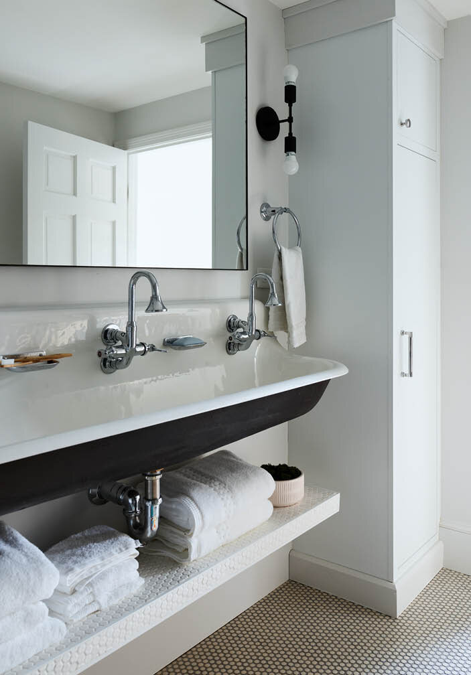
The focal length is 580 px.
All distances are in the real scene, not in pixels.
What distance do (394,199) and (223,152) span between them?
0.62 meters

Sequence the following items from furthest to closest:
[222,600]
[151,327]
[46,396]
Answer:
1. [222,600]
2. [151,327]
3. [46,396]

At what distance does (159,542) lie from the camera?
1.51 metres

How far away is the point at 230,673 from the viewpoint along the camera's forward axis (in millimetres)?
1817

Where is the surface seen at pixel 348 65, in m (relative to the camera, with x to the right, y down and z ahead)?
(0.41, -1.00, 2.14)

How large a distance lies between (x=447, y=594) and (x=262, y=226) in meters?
1.62

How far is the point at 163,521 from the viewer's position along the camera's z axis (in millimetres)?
1520

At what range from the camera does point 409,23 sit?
2.10 meters

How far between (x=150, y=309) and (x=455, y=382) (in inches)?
59.7

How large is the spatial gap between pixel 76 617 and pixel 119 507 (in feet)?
1.64

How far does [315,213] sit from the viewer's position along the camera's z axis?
2271 mm

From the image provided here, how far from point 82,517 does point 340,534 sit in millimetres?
1097

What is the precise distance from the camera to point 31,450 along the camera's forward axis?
917 mm

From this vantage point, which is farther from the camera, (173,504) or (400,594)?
(400,594)

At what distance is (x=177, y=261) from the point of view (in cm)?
190

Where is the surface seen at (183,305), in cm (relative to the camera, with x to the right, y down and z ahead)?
(-17, -10, 185)

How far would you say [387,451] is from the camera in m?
2.12

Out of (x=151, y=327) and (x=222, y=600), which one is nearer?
(x=151, y=327)

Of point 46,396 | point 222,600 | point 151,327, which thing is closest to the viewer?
point 46,396

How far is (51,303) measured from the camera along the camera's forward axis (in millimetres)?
1553

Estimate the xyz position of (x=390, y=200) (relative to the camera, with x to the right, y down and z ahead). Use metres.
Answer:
(0.55, -0.48, 2.06)

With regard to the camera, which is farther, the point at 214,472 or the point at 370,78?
the point at 370,78

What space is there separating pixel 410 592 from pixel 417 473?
445 millimetres
